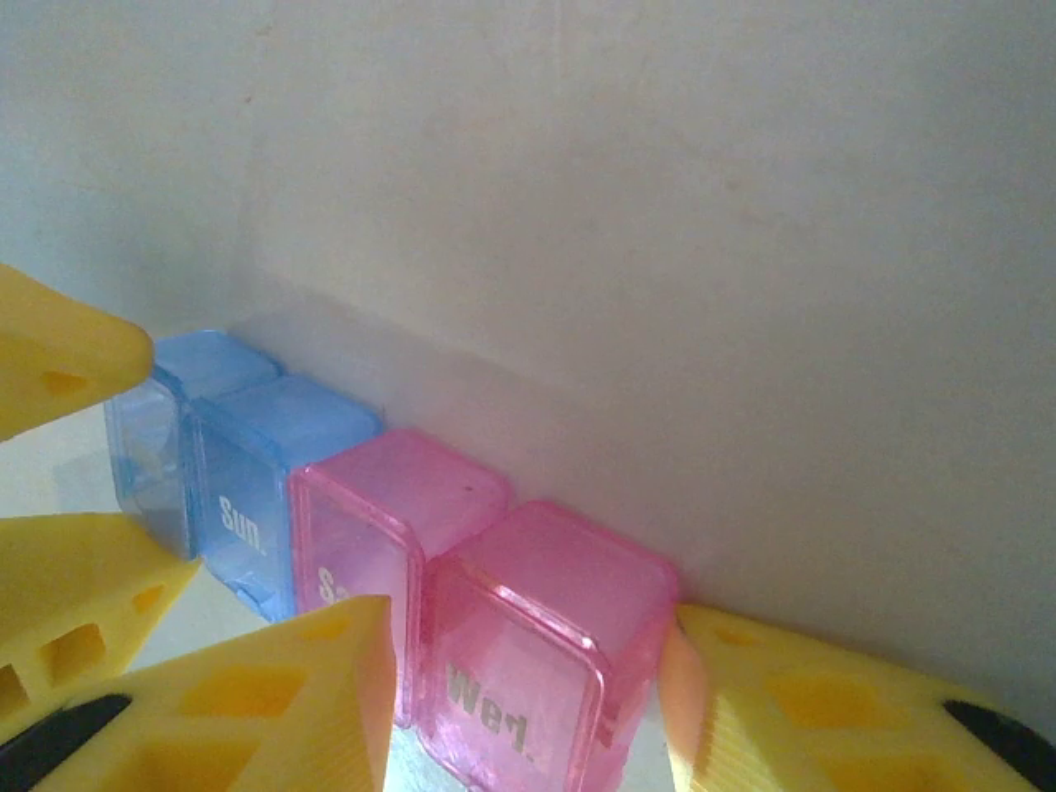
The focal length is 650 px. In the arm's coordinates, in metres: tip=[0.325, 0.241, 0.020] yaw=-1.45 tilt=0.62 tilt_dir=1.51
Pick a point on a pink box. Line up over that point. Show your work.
Pink box: pixel (548, 611)
Spot straight below the gripper: (534, 627)
Offset right in the picture ≈ 0.011 m
Offset up in the picture ≈ 0.015 m
Picture right, in the arm's axes = (cos(yaw), sin(yaw)) = (cos(-1.45), sin(-1.45)) = (0.121, -0.993)
Picture up, in the arm's axes = (-sin(yaw), cos(yaw)) = (0.993, 0.121)
Move = offset right × picture right + offset up × picture up = 0.011 × (0.121, -0.993) + 0.015 × (0.993, 0.121) = (0.016, -0.009) m
Goal = tip + move = (0.325, 0.241) + (0.016, -0.009) = (0.341, 0.232) m
Length of the move = √(0.016² + (-0.009)²) = 0.018 m
Already lined up (within 0.02 m)? 0.018 < 0.02, so yes
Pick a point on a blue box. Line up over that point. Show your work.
Blue box: pixel (258, 433)
Spot straight below the gripper: (534, 627)
Offset right in the picture ≈ -0.044 m
Offset up in the picture ≈ 0.024 m
Picture right, in the arm's axes = (cos(yaw), sin(yaw)) = (cos(-1.45), sin(-1.45)) = (0.121, -0.993)
Picture up, in the arm's axes = (-sin(yaw), cos(yaw)) = (0.993, 0.121)
Move = offset right × picture right + offset up × picture up = -0.044 × (0.121, -0.993) + 0.024 × (0.993, 0.121) = (0.019, 0.047) m
Goal = tip + move = (0.325, 0.241) + (0.019, 0.047) = (0.344, 0.288) m
Length of the move = √(0.019² + 0.047²) = 0.051 m
Already lined up (within 0.02 m)? 0.051 ≥ 0.02, so no
